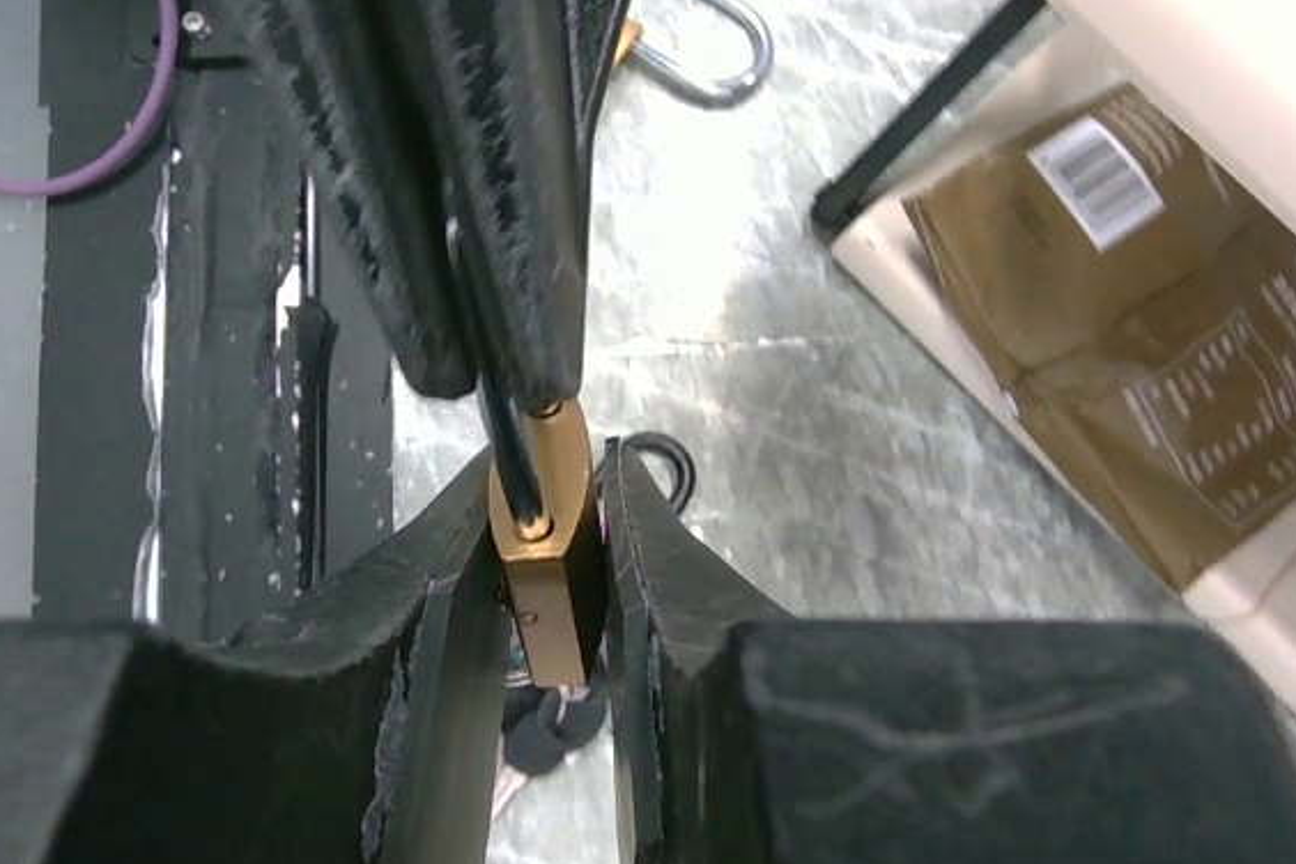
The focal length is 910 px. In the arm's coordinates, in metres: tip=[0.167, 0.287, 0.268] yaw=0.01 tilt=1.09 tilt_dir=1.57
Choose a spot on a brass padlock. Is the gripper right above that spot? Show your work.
Brass padlock: pixel (552, 557)
Where the gripper would land: (559, 467)
Gap right in the picture: about 0.000 m
Gap up in the picture: about -0.014 m
Picture right, in the arm's axes = (cos(yaw), sin(yaw)) = (cos(0.01), sin(0.01)) = (1.000, 0.010)
Picture up, in the arm's axes = (-sin(yaw), cos(yaw)) = (-0.010, 1.000)
Move = gap right * picture right + gap up * picture up = 0.000 * (1.000, 0.010) + (-0.014) * (-0.010, 1.000) = (0.000, -0.014) m
Target = tip + move = (0.167, 0.287) + (0.000, -0.014) = (0.167, 0.273) m
Distance to move = sqrt(0.000^2 + (-0.014)^2) = 0.014 m
Lined up (within 0.02 m)? 0.014 < 0.02, so yes
